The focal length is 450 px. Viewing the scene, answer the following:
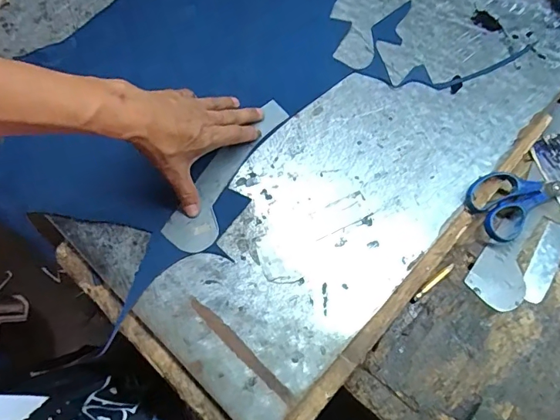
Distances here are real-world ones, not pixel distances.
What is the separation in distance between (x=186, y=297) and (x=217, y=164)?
155 mm

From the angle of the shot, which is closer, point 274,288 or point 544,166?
point 274,288

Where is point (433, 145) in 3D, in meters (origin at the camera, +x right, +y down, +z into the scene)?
(0.177, -0.074, 0.513)

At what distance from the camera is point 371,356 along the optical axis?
0.451 meters

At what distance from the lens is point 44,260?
4.877 feet

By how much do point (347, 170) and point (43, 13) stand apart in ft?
1.549

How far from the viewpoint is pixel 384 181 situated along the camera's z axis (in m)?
0.498

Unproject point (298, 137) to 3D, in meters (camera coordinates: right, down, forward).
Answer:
(0.022, -0.084, 0.522)

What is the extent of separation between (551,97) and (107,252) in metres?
0.534

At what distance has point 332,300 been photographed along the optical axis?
44.5 cm

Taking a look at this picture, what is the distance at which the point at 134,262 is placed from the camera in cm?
47.2

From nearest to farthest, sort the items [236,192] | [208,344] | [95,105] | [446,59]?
[95,105]
[208,344]
[236,192]
[446,59]

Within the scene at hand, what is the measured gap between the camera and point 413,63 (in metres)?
0.553

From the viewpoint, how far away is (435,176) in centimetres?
49.6

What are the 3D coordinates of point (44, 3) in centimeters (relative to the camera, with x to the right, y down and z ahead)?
(-32.6, -28.6, 61.9)

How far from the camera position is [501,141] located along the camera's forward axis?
50.8 centimetres

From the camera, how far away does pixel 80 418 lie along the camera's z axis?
36.7 cm

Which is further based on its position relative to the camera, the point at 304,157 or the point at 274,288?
the point at 304,157

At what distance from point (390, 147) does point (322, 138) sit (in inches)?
3.09

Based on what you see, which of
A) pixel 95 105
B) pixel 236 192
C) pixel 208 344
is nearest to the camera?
pixel 95 105

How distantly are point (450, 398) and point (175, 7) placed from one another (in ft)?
1.867

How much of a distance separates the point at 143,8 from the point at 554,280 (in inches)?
23.43
